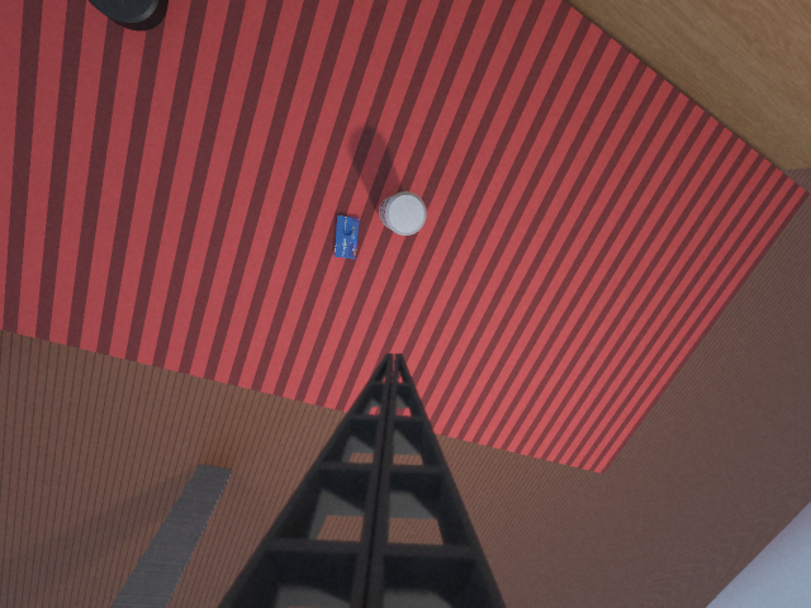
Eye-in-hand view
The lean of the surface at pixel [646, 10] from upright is 0°.
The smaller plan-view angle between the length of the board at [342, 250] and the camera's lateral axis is 82°.
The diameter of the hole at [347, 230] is 0.7 in.
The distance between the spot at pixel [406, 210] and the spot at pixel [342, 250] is 6.5 in.
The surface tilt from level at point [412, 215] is 0°.
